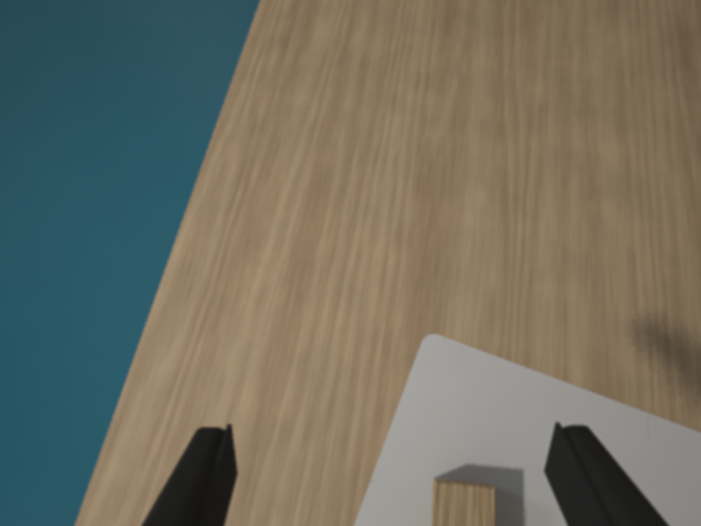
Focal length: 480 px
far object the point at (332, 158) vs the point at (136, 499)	the point at (332, 158)
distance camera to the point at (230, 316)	18.8 inches
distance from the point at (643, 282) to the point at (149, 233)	51.5 inches
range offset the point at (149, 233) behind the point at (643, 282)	38.8 inches
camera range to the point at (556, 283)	17.6 inches
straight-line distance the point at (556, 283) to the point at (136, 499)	16.4 inches
